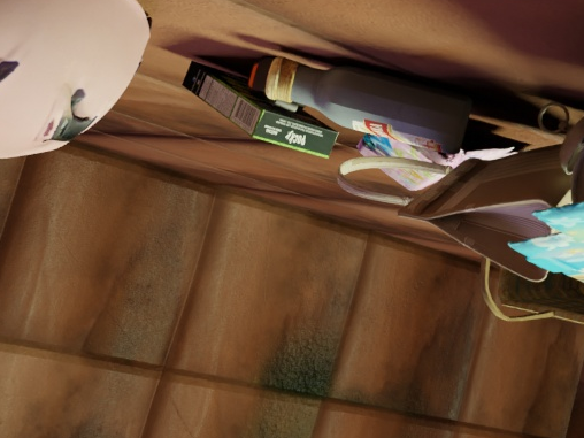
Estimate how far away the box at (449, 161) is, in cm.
103.2
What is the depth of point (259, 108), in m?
0.941
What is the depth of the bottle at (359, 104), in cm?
84.1
